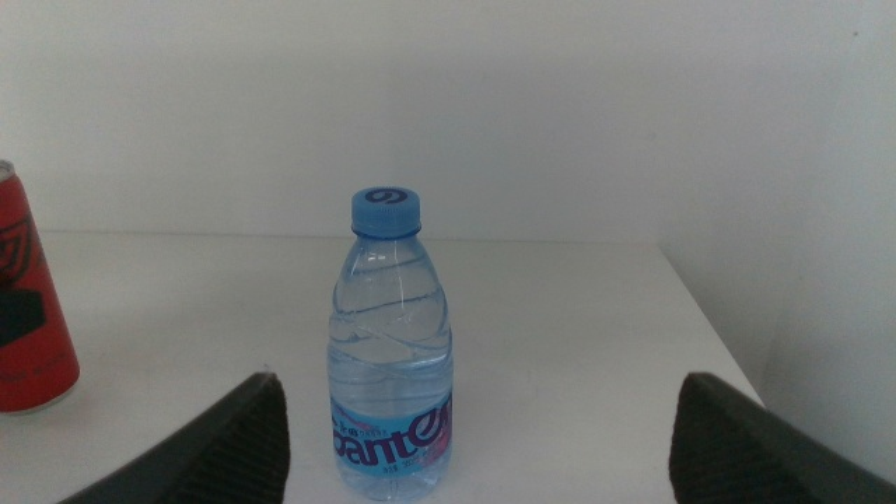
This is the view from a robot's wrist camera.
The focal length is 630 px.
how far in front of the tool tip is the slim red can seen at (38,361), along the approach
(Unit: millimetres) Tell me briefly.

Roughly 245 millimetres ahead of the tips.

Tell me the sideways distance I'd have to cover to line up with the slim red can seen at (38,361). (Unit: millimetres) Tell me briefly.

262 millimetres to the left, approximately.

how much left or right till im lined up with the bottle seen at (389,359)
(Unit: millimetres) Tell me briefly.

36 millimetres to the left.

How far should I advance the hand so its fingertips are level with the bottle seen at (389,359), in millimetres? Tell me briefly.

175 millimetres or so.

